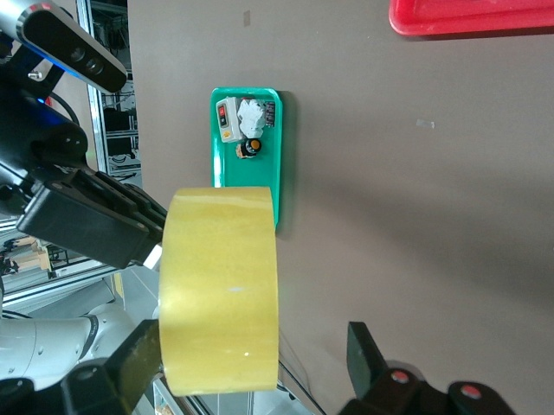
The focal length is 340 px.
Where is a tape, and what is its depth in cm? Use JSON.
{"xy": [218, 271], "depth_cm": 14.8}
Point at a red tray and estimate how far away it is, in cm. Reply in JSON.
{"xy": [414, 17], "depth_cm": 46.9}
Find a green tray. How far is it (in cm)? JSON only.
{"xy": [231, 172], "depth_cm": 88.4}
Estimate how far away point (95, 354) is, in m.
0.719
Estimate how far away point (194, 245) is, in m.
0.153
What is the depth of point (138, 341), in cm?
13.0
